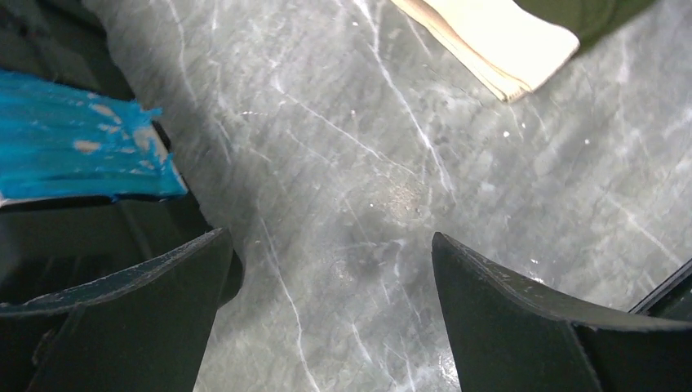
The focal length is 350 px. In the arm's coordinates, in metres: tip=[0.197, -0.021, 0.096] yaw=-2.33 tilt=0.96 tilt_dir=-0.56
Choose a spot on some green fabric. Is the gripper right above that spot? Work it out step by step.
Green fabric: at (592, 18)
Spot straight below the gripper: (373, 230)
Error right in the image ~ 0.126 m
Error up in the image ~ 0.121 m
Image right, in the arm's axes = (cos(yaw), sin(yaw)) = (cos(-2.33), sin(-2.33)) = (-0.688, -0.725)
Image up, in the arm's axes = (-sin(yaw), cos(yaw)) = (0.725, -0.688)
Move = error right * image right + error up * image up = 0.126 * (-0.688, -0.725) + 0.121 * (0.725, -0.688) = (0.001, -0.175) m
New position = tip + move = (0.197, -0.021) + (0.001, -0.175) = (0.198, -0.196) m
Distance to move = sqrt(0.001**2 + (-0.175)**2) = 0.175 m
Lined up (within 0.02 m)? 0.175 >= 0.02, so no
